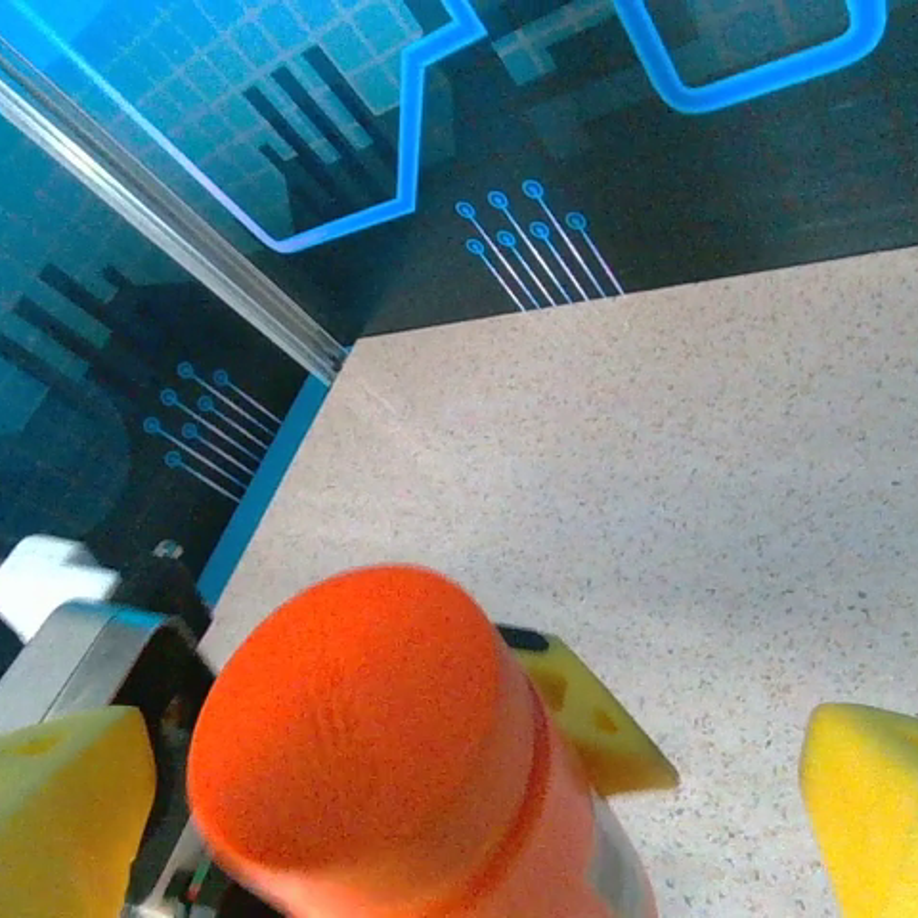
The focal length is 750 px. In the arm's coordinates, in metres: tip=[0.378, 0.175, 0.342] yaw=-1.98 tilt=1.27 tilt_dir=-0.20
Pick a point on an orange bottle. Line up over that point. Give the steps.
Orange bottle: pixel (381, 765)
Where the gripper would land: (487, 751)
Offset right in the picture ≈ -0.013 m
Offset up in the picture ≈ 0.000 m
Picture right, in the arm's axes = (cos(yaw), sin(yaw)) = (cos(-1.98), sin(-1.98)) = (-0.398, -0.917)
Picture up, in the arm's axes = (-sin(yaw), cos(yaw)) = (0.917, -0.398)
Move = offset right × picture right + offset up × picture up = -0.013 × (-0.398, -0.917) + 0.000 × (0.917, -0.398) = (0.005, 0.012) m
Goal = tip + move = (0.378, 0.175) + (0.005, 0.012) = (0.383, 0.187) m
Distance to move = √(0.005² + 0.012²) = 0.013 m
Lined up to begin with (within 0.02 m)? 0.013 < 0.02, so yes
